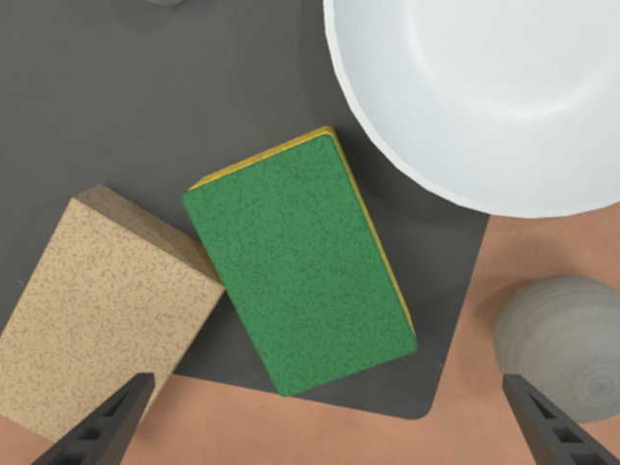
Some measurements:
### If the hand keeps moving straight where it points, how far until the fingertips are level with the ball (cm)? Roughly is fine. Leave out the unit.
5

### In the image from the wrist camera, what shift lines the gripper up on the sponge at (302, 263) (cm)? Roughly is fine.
left: 1, then up: 0

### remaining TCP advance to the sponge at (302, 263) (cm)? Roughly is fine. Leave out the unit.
7

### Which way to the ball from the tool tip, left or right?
right

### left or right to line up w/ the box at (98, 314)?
left

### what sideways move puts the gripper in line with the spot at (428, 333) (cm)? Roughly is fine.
right: 5

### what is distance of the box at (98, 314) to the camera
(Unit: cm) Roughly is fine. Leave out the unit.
22

